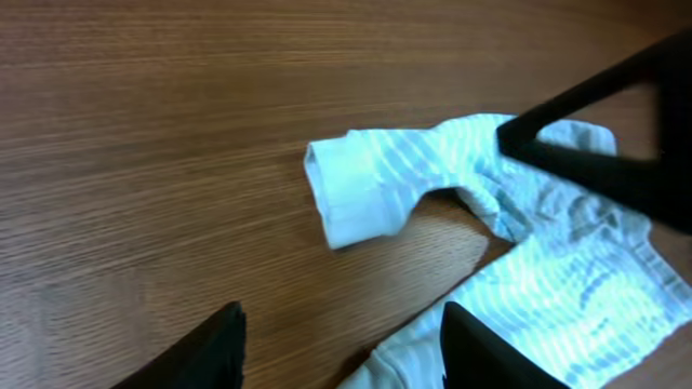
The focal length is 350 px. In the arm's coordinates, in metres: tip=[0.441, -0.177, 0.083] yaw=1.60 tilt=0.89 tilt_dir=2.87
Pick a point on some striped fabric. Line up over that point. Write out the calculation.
Striped fabric: pixel (582, 297)
Where the gripper would land: (280, 325)
Offset right in the image ≈ 0.218 m
Offset up in the image ≈ 0.022 m
Image right, in the arm's axes = (cos(yaw), sin(yaw)) = (cos(1.60), sin(1.60)) = (-0.029, 1.000)
Image up, in the arm's axes = (-sin(yaw), cos(yaw)) = (-1.000, -0.029)
Move = offset right × image right + offset up × image up = 0.218 × (-0.029, 1.000) + 0.022 × (-1.000, -0.029) = (-0.028, 0.217) m
New position = tip + move = (0.441, -0.177) + (-0.028, 0.217) = (0.413, 0.040) m
Length of the move = √((-0.028)² + 0.217²) = 0.219 m
Already lined up (within 0.02 m)? 0.219 ≥ 0.02, so no
